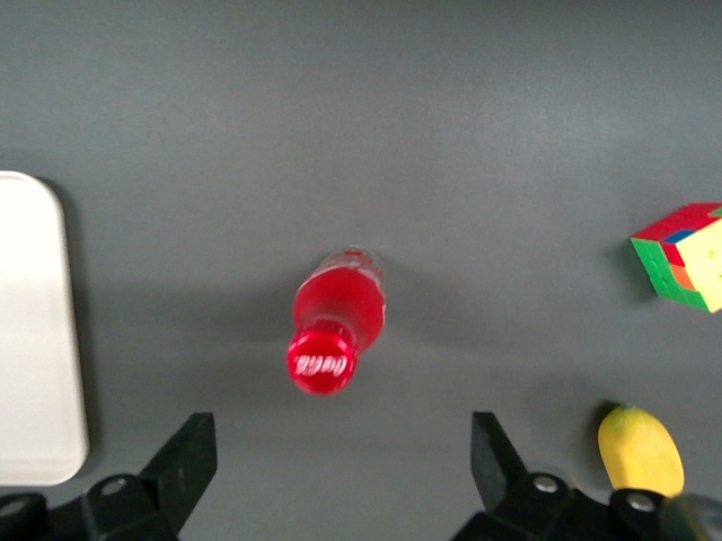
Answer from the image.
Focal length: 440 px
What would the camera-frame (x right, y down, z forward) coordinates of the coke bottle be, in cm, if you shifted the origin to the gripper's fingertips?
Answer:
(-0.2, -3.7, 4.5)
